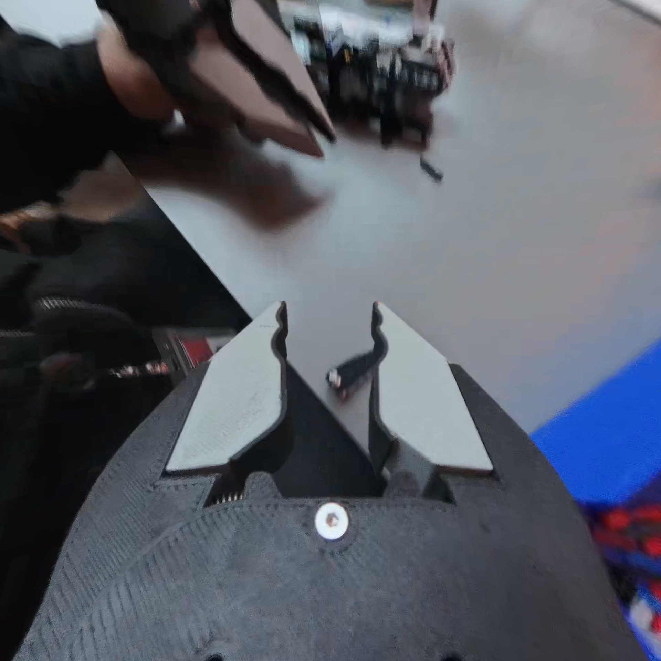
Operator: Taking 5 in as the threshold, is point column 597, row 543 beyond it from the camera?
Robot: yes
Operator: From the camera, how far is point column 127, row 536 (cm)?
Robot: 5.1 cm
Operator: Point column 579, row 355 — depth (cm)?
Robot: 19.9 cm
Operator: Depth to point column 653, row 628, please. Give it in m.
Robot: 0.148 m
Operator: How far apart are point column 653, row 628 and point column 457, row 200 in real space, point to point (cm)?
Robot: 29.4 cm
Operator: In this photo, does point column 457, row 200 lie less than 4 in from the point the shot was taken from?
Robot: no
